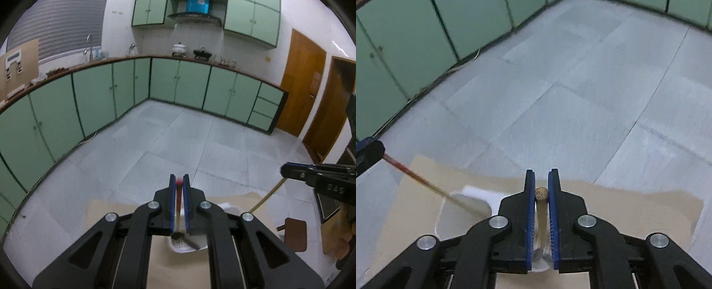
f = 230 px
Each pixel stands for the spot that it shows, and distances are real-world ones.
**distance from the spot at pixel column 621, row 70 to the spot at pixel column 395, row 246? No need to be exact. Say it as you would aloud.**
fifty-two inches

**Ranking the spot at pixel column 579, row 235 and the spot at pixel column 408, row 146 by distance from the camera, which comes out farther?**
the spot at pixel column 408, row 146

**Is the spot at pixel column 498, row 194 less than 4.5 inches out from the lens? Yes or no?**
no

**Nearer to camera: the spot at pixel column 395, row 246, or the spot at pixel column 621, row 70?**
the spot at pixel column 395, row 246

